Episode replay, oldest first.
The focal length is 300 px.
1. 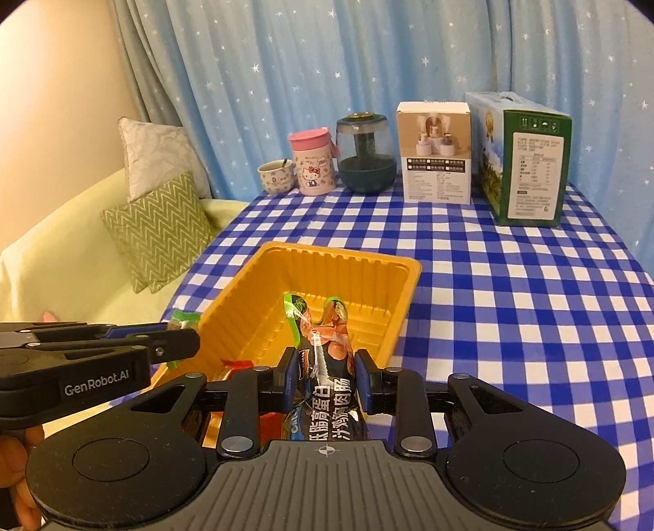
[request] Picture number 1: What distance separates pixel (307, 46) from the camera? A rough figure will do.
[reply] About 71 cm
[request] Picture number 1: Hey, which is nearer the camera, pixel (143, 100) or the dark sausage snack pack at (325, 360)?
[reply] The dark sausage snack pack at (325, 360)
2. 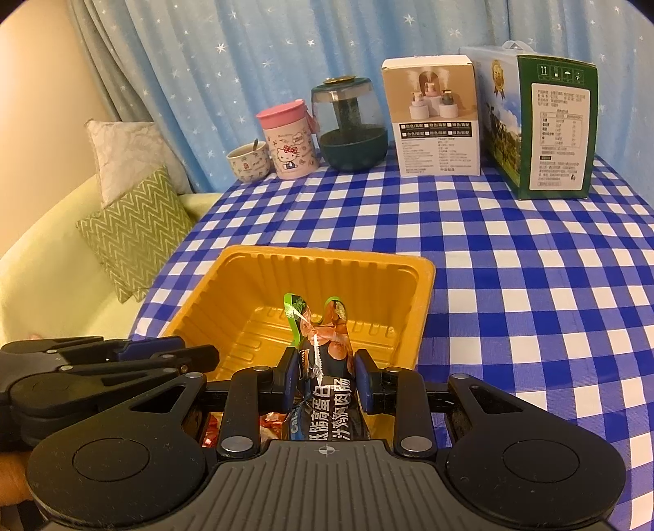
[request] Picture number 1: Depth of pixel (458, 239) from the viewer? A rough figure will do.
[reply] About 45 cm
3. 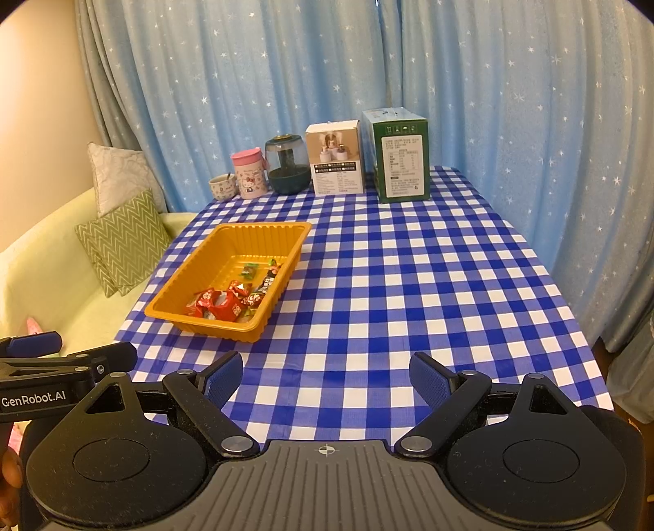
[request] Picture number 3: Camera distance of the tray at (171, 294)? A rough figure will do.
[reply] About 48 cm
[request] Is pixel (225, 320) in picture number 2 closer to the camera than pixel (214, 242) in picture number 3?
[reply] Yes
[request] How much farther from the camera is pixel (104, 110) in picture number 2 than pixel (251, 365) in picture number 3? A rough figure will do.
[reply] 62 cm
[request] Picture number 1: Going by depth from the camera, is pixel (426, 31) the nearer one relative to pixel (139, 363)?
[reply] No
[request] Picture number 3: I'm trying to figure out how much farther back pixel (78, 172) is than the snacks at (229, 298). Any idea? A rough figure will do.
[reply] About 71 cm
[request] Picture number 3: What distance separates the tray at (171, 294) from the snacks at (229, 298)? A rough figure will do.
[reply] About 12 cm
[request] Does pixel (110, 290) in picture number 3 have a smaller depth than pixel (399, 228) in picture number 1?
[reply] No
